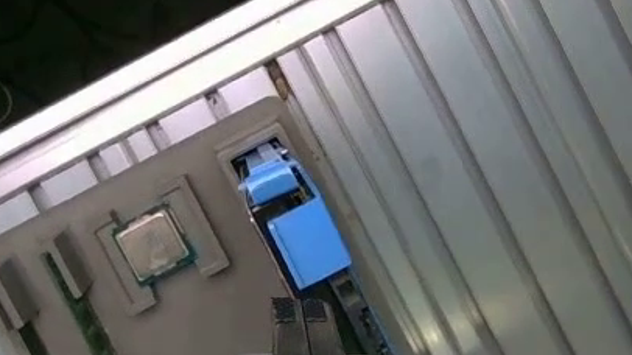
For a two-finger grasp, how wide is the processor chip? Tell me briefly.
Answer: To grasp the processor chip, the gripper must open about 3.5 centimetres.
